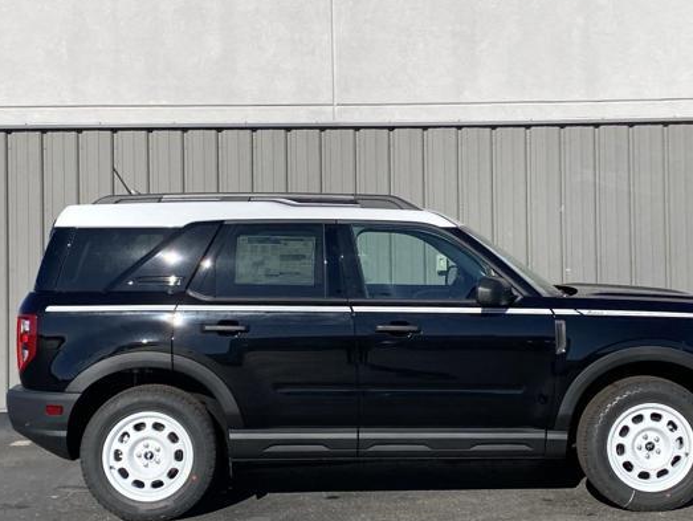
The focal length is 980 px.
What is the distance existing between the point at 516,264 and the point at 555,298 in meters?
0.49

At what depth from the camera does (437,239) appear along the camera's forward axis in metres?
6.10

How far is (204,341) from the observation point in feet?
19.2

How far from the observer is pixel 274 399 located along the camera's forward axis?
231 inches

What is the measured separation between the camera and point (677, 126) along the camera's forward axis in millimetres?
9713

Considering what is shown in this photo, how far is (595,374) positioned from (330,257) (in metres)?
1.76

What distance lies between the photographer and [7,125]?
9.68 meters

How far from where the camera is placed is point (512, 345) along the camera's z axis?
19.2ft

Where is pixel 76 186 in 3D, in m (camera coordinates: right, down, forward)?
(-2.65, -0.73, 9.69)

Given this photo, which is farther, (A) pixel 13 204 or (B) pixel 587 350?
(A) pixel 13 204

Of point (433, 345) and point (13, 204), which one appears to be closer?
point (433, 345)

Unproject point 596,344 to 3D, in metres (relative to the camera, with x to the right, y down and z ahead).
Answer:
(1.52, 0.51, 5.88)

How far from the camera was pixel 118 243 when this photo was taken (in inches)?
237

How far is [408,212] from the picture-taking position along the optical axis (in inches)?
241

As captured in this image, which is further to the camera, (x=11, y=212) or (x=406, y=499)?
(x=11, y=212)

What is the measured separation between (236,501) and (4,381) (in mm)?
4173

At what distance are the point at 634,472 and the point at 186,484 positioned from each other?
2.71 m

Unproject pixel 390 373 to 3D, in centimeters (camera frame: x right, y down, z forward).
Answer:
(26, 68, 586)

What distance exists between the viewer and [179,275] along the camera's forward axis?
5973 millimetres

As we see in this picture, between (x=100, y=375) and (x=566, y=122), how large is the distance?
18.6ft

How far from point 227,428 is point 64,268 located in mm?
1390
